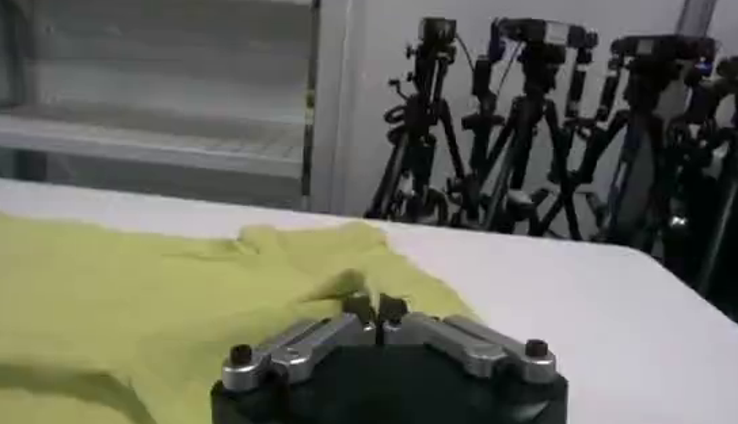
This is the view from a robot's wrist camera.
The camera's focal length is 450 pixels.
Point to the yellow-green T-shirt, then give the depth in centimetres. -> column 88, row 293, 34.8cm
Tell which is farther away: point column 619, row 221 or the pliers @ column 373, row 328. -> Not in this picture.
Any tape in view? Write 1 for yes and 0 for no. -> 0
